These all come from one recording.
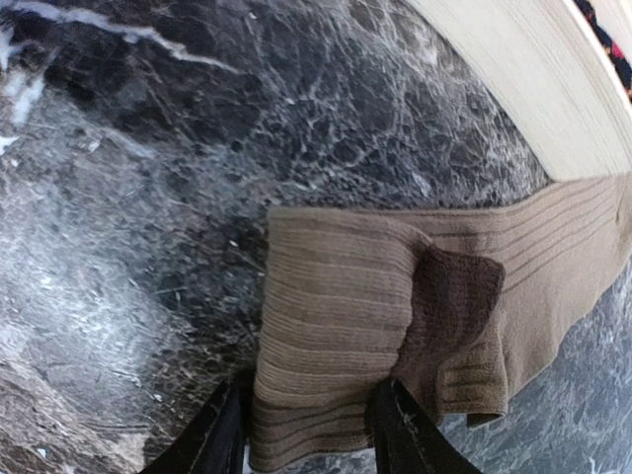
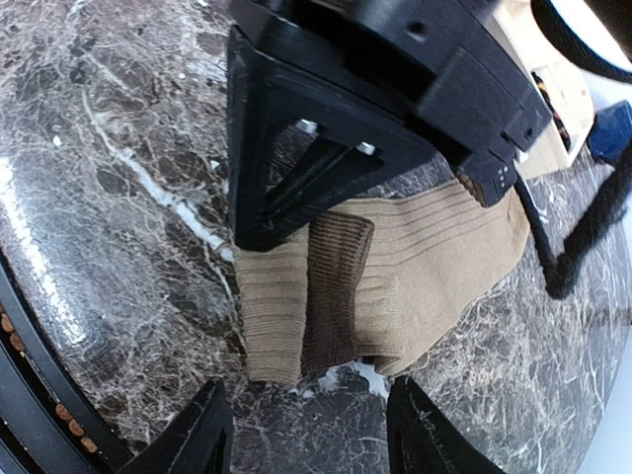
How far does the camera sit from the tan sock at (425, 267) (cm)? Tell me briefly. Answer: 18.2 cm from the camera.
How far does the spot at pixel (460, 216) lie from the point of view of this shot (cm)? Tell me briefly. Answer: Looks like 20.1 cm.
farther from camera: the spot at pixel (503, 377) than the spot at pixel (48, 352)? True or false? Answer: True
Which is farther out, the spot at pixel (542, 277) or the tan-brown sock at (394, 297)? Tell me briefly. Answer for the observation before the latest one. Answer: The spot at pixel (542, 277), I'd say.
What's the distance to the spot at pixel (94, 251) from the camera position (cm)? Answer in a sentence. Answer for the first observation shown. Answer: I'd estimate 8.3 cm.
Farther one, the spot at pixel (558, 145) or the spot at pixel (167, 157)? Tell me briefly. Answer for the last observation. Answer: The spot at pixel (558, 145), by depth.
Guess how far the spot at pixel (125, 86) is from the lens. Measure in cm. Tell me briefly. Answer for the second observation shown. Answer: Estimated at 12.6 cm.
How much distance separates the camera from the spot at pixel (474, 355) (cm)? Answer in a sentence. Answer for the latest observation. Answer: It's roughly 19.6 cm from the lens.
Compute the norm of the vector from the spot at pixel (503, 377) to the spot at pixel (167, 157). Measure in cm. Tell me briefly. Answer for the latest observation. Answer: Looks like 26.0 cm.
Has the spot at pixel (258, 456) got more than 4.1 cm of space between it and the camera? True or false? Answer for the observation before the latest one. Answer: True
